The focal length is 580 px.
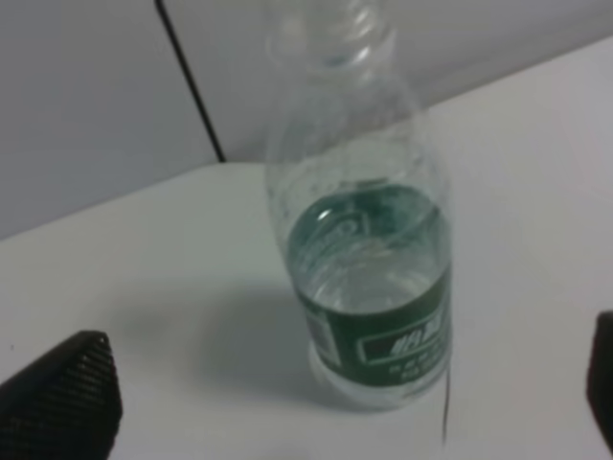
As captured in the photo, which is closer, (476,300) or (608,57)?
(476,300)

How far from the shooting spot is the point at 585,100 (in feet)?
1.281

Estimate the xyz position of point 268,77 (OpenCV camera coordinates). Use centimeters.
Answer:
(-2.6, -10.2, 40.1)

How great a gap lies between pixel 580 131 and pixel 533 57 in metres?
0.116

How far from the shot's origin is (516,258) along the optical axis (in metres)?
0.292

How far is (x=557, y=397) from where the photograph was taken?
235 millimetres

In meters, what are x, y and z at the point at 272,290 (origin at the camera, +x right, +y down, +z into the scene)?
(-0.018, 0.035, 0.312)

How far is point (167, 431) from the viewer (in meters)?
0.258

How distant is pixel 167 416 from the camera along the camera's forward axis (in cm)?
26.4

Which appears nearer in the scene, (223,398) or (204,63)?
(223,398)

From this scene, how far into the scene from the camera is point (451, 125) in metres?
0.392

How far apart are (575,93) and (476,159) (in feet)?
0.330

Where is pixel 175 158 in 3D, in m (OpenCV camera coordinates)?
(-0.090, -0.046, 0.405)

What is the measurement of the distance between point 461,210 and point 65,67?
0.812 ft

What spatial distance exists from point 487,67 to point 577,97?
0.260 ft

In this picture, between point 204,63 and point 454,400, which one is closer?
point 454,400

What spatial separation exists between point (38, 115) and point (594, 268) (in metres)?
0.326

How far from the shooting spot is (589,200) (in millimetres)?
316

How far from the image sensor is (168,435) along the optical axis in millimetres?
256

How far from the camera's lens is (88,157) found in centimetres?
38.6

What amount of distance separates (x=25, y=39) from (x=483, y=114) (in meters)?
0.287
